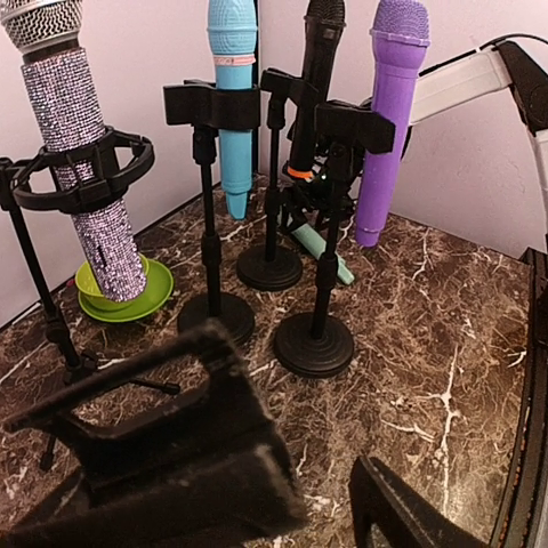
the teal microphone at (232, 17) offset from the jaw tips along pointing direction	283 mm
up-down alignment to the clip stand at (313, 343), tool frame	down 194 mm
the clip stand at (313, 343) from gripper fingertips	421 mm
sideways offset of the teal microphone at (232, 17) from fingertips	right 5 mm
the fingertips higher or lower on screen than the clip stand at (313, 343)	lower
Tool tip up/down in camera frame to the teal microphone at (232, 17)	up
